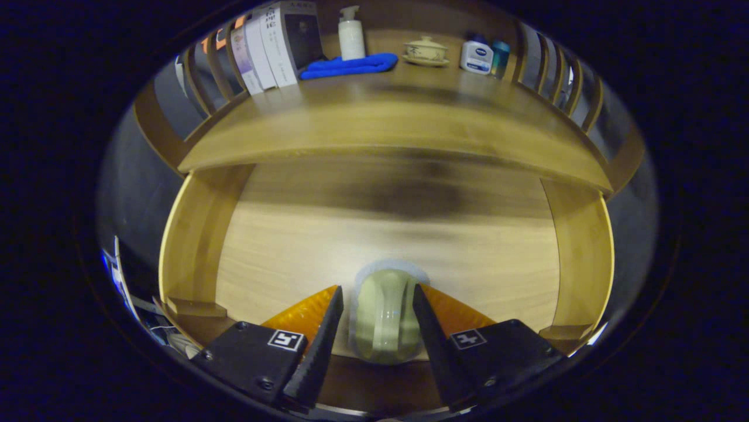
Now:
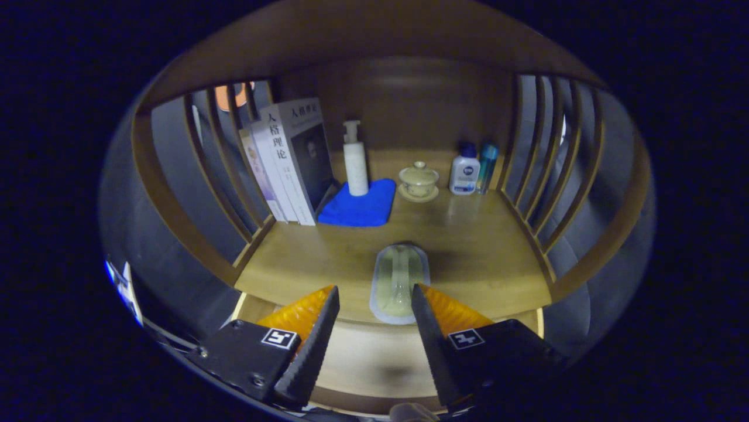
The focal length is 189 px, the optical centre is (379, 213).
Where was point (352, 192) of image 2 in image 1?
[346, 57]
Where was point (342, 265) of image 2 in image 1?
[326, 98]
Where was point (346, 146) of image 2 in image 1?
[342, 23]
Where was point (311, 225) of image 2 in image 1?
[292, 83]
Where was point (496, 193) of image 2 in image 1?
[513, 84]
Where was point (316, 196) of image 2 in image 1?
[302, 62]
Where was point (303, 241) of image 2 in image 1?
[279, 101]
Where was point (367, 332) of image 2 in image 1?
[362, 220]
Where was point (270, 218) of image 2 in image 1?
[244, 93]
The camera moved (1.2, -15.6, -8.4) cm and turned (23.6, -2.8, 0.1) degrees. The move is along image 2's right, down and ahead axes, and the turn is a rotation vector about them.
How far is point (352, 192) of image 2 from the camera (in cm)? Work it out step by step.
Same point in image 1: (346, 57)
Lens distortion: too large to triangulate
Depth by eye: about 42.6 cm
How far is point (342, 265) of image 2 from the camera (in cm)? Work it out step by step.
Same point in image 1: (326, 98)
Lens distortion: too large to triangulate
Depth by eye: about 28.3 cm
